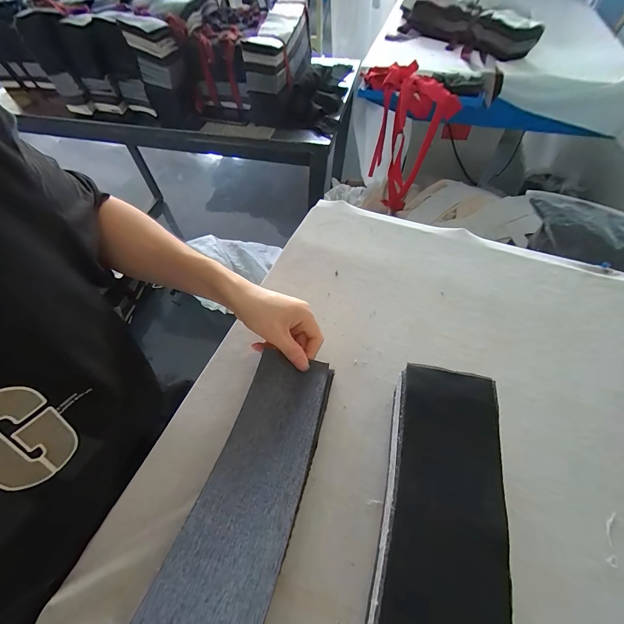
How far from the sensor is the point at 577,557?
0.269 meters

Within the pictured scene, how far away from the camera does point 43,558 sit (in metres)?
0.262

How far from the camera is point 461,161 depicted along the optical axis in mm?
1527

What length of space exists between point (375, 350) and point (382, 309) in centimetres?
6.9

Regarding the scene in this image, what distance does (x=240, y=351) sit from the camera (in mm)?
396

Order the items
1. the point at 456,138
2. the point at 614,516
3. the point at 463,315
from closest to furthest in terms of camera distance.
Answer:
the point at 614,516, the point at 463,315, the point at 456,138

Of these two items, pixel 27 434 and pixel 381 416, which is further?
pixel 381 416

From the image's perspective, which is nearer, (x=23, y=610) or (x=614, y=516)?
(x=23, y=610)

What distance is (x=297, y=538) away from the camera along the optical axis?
0.287m

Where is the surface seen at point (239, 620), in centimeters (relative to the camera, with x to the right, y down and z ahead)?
(-5.3, 22.4, 21.3)

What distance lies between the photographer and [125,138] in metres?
0.914

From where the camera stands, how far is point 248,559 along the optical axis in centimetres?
23.9

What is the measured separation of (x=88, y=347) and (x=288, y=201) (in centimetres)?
192.5

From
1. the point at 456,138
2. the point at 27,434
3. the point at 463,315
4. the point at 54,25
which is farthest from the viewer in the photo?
the point at 456,138

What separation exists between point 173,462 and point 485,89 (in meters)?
1.092

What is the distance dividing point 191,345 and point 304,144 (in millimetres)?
1024

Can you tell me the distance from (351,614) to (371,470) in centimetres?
11.6

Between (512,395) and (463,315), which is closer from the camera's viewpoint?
(512,395)

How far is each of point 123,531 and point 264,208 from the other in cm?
214.7

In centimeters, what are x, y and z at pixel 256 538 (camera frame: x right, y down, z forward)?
(-4.7, 19.2, 24.9)

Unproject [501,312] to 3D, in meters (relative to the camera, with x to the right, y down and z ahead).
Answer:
(0.271, 0.001, 0.419)

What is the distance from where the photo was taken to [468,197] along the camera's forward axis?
0.977 m

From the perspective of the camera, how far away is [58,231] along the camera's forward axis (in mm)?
249
